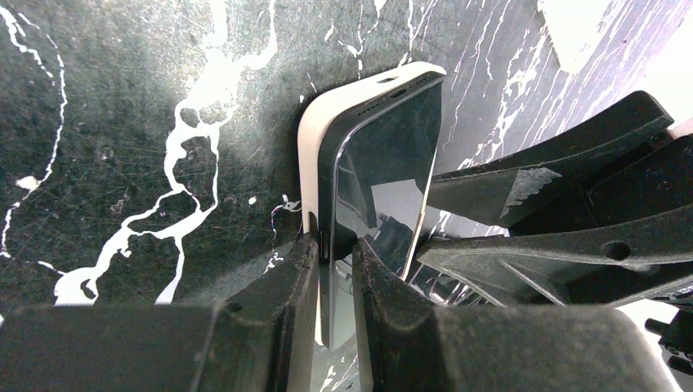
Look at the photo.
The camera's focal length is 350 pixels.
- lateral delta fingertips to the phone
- It comes to 1.2 cm right.
